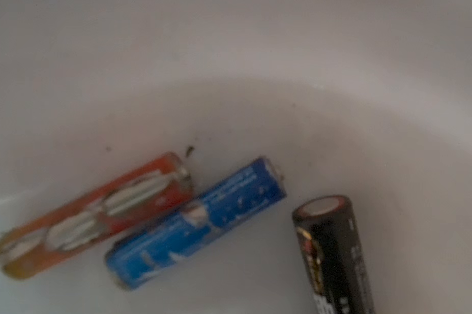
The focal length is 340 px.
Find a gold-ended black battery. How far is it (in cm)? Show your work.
Position in the image: (325, 223)
Opposite edges: (316, 307), (370, 294)
Size in pixels = √((370 − 316)² + (307 − 294)²) = 56 px
Actual size ≈ 1.4 cm
Distance = focal length × actual size ÷ size in pixels = 340 × 1.4 ÷ 56 = 8.5 cm
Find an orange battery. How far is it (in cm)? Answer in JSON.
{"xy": [152, 189], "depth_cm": 7.6}
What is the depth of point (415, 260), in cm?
9.6
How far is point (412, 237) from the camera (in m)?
0.094
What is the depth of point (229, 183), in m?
0.077
